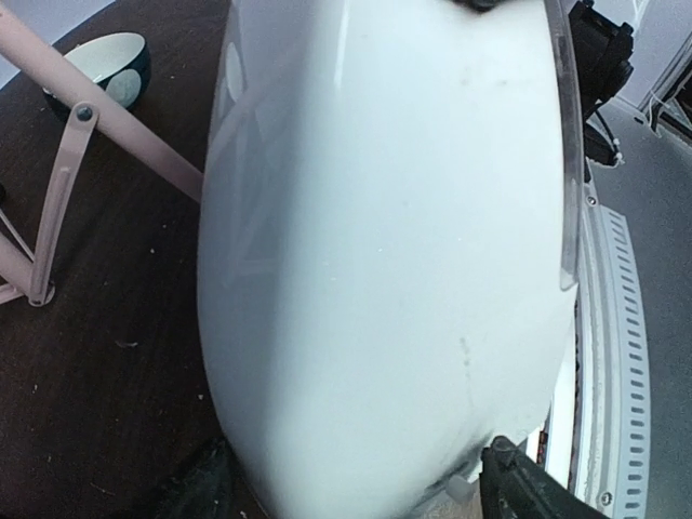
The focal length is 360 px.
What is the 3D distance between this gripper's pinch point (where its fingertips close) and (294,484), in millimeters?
32

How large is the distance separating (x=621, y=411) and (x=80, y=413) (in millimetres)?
379

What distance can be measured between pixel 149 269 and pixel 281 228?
8.49 inches

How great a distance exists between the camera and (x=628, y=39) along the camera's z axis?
8.80 inches

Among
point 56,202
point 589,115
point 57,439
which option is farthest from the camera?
point 589,115

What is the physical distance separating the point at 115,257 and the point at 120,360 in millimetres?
77

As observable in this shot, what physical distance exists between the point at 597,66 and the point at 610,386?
0.947 feet

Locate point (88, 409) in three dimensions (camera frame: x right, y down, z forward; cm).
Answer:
(-16.6, 8.6, 17.2)

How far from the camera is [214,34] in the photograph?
1.255 ft

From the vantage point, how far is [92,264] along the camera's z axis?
21.7 cm

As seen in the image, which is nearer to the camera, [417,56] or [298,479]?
[417,56]

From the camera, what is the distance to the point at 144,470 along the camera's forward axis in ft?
0.536

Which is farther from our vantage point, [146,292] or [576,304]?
[576,304]

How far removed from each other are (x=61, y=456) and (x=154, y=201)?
0.195 meters

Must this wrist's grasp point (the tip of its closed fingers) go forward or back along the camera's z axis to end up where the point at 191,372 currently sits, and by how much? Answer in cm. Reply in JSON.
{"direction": "forward", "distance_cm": 10.3}

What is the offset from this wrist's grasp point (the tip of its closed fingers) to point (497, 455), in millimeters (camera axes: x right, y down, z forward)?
(36, -4, -10)

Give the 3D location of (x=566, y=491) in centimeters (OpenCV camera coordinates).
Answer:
(4.6, 4.9, 6.1)

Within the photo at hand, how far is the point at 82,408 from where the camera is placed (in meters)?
0.172

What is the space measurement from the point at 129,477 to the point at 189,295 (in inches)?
4.78

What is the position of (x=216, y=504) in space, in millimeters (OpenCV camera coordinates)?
(-37, 62, 79)

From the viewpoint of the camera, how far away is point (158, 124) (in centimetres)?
29.0

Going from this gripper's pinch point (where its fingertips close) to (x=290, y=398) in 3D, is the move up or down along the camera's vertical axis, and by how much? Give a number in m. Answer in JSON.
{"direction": "up", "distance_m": 0.032}

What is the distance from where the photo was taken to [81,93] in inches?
3.69

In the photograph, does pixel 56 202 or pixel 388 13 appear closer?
pixel 388 13

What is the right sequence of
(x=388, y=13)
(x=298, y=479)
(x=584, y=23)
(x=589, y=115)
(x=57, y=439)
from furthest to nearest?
1. (x=589, y=115)
2. (x=584, y=23)
3. (x=57, y=439)
4. (x=298, y=479)
5. (x=388, y=13)

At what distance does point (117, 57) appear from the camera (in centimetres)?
26.9

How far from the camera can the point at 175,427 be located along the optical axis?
0.179m
